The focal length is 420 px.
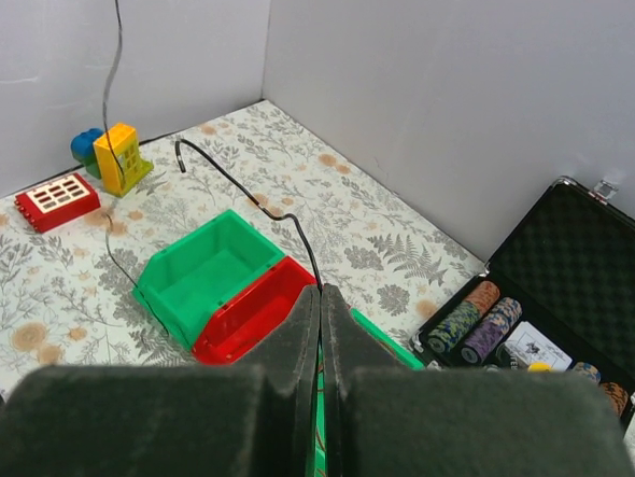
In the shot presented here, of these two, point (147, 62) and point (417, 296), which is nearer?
point (417, 296)

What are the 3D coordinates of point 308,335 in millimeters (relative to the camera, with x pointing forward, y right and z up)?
(96, -2, -22)

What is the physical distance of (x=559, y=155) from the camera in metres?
0.616

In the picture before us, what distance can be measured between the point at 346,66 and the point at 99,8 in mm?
422

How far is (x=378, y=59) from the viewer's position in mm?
749

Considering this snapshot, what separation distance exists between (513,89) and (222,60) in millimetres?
575

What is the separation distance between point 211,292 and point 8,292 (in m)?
0.271

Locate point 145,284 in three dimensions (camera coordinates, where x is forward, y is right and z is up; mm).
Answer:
(577, -233, -63)

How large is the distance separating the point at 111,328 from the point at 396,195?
0.575 m

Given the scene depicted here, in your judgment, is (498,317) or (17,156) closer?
(498,317)

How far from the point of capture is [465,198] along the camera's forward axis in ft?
2.506

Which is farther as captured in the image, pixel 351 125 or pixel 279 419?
pixel 351 125

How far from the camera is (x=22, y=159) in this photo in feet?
2.384

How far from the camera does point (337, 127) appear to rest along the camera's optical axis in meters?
0.899

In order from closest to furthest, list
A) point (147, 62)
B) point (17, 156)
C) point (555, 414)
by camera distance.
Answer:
point (555, 414)
point (17, 156)
point (147, 62)

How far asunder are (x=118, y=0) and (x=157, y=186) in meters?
0.301

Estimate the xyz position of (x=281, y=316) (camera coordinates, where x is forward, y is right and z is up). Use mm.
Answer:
(636, -54, -116)

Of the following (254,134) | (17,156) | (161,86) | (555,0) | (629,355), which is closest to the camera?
(555,0)

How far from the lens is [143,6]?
0.706 m

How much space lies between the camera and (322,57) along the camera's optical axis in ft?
2.739

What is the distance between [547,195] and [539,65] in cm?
18.5

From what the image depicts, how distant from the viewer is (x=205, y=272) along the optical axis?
658 mm

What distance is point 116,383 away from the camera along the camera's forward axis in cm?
3.3
